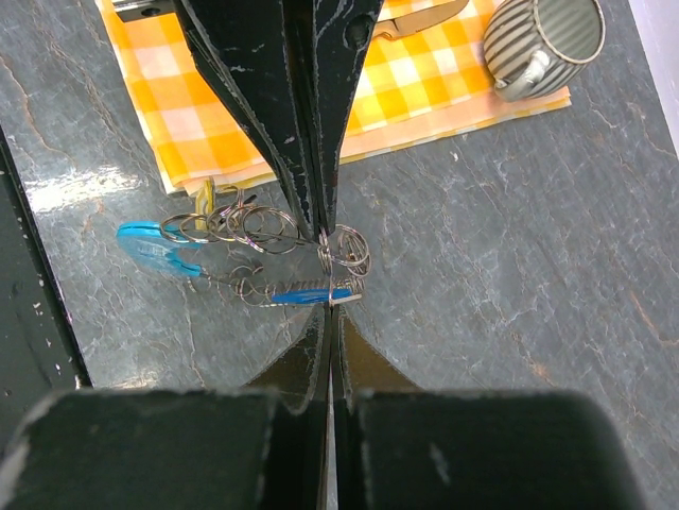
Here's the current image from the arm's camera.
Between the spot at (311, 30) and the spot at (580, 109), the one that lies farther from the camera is the spot at (580, 109).
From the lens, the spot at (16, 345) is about 0.26 metres away.
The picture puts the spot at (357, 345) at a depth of 0.10 metres.
